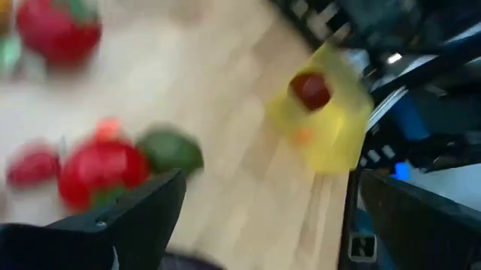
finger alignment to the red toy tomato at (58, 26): left: 7 inches and up: 3 inches
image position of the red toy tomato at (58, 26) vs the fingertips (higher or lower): higher
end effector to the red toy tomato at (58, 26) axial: 5 inches
